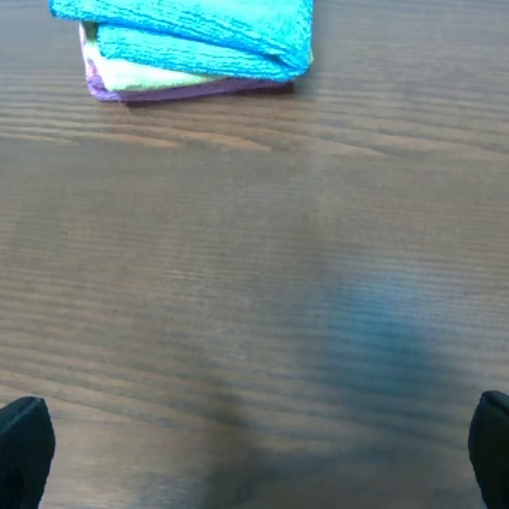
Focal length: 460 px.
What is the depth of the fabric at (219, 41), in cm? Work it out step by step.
Real size ≈ 13.3 cm
Opposite edges: (98, 41), (310, 41)
Apparent size = 310 − 98 = 212 px
Distance = focal length × real size / apparent size = 460 × 13.3 / 212 = 28.9 cm
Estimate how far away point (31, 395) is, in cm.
20.8
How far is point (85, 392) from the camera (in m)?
0.208
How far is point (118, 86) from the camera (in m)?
0.299
